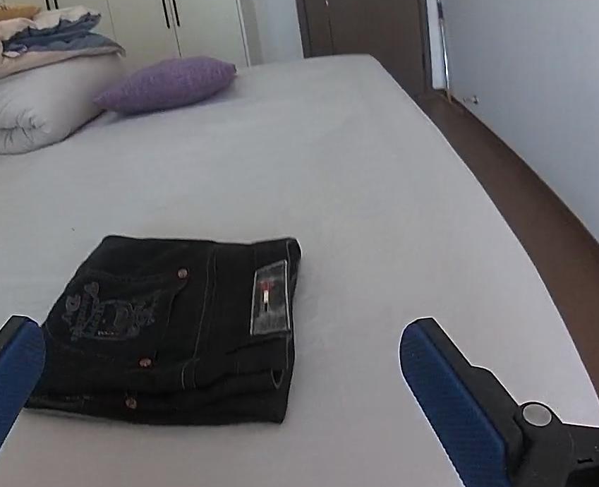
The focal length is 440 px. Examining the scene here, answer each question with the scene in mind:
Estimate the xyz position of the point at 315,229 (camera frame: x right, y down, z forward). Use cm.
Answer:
(2.0, -1.8, 56.5)

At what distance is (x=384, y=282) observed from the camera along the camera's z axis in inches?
18.31

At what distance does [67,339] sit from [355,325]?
0.922ft

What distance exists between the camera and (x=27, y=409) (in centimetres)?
33.0

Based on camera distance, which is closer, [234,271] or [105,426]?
[105,426]

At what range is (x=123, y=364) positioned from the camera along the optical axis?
35.0cm

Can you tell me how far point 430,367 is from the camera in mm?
105

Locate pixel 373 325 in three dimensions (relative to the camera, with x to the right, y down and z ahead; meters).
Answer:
(0.073, 0.079, 0.413)

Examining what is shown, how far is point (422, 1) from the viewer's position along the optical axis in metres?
2.873

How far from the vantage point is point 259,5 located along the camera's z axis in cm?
284.2

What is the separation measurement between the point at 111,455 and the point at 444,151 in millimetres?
693

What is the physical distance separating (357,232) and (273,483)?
337mm

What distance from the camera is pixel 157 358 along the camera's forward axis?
0.360 meters

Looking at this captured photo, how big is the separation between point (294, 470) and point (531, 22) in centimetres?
206.1

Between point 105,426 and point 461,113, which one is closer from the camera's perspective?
point 105,426

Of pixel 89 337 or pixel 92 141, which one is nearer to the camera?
pixel 89 337

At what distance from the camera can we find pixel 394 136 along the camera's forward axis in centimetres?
83.5
